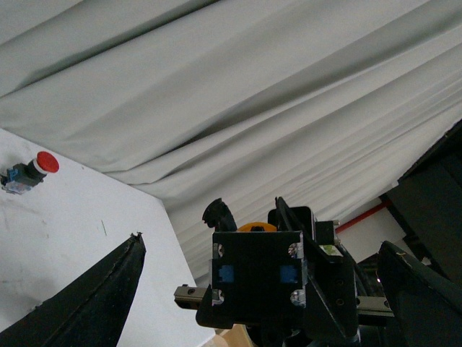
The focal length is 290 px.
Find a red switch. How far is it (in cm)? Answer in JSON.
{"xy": [29, 170], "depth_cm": 43.1}
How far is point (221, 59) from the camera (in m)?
0.527
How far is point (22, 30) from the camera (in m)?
0.336
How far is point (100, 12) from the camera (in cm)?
35.8
